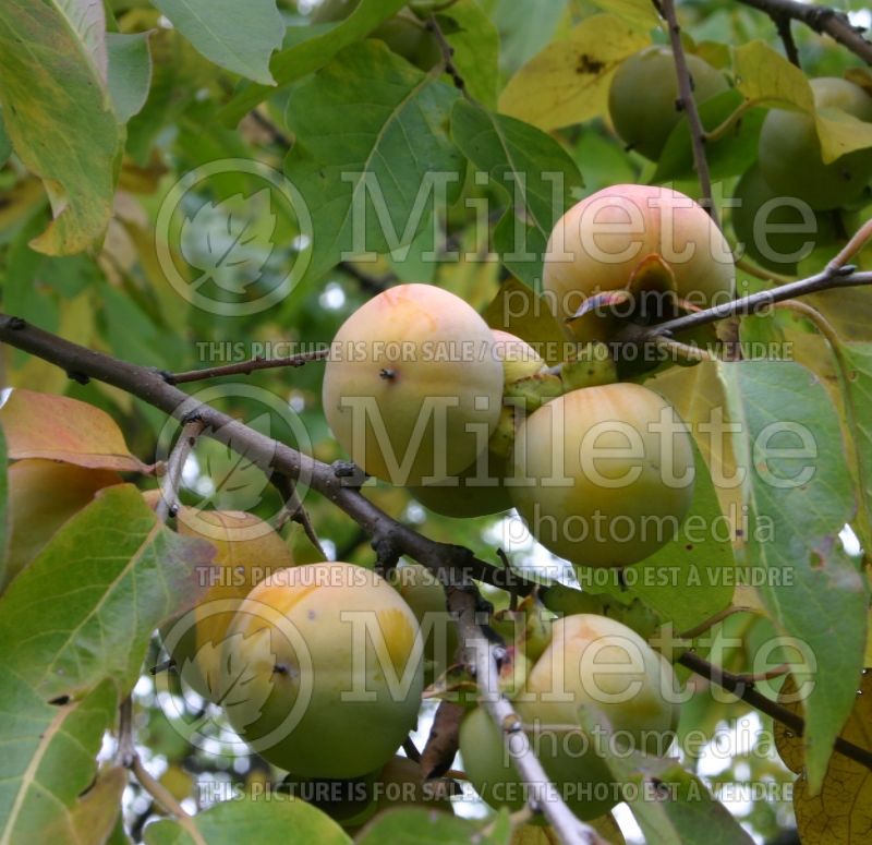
Query: which one closer to camera, the green leaf at (368, 152) or the yellowing leaf at (571, 74)? Reply in plain English.
Result: Should be the green leaf.
Query: For a 0.06 m opening, is the ripening persimmon at (323, 670) narrow enough?
Result: yes
Query: Does the green leaf at (368, 152) measure less than 0.02 m from side to side?
Result: no
Query: Figure out the length of the thin twig at (246, 366). Reply in plain English.
Result: around 0.037 m
Query: Looking at this photo, is the ripening persimmon at (323, 670) or the thin twig at (246, 366) farther from where the picture was taken? Reply in plain English.
Result: The thin twig is further away.
